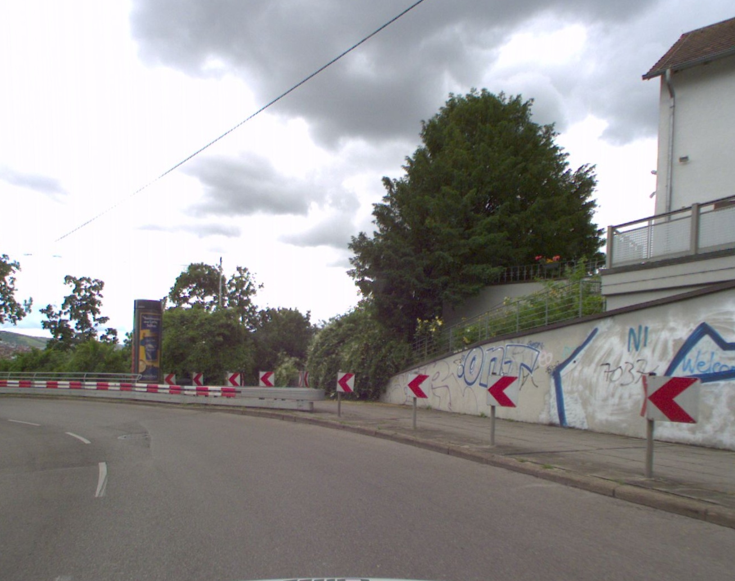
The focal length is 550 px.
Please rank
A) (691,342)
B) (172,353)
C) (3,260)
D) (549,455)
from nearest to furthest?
(549,455)
(691,342)
(172,353)
(3,260)

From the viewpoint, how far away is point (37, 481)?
306 inches

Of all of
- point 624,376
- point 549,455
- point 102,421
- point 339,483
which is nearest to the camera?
point 339,483

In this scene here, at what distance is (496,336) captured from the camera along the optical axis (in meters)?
16.0

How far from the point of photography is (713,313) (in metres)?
10.0

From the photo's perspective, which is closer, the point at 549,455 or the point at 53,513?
the point at 53,513

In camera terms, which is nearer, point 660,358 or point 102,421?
point 660,358

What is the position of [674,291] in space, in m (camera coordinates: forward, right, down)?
(11.45, 5.95, 0.09)

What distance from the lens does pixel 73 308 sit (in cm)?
3873

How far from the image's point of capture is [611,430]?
1123 cm

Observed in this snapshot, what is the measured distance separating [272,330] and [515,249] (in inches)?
955

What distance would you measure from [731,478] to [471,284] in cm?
1303

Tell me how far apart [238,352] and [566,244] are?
20038 millimetres

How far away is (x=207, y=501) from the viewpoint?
6263 millimetres

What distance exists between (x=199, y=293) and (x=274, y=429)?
33.0 metres

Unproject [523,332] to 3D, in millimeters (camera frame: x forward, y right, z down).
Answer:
(14156, 3865, 1098)

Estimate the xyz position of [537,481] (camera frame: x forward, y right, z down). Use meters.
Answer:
(6.99, 2.16, 2.44)

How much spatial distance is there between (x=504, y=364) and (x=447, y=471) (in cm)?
731

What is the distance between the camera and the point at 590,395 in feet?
39.2

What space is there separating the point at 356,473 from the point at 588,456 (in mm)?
3489

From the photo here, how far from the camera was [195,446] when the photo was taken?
35.3ft

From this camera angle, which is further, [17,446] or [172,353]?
[172,353]

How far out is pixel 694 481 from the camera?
6.41m
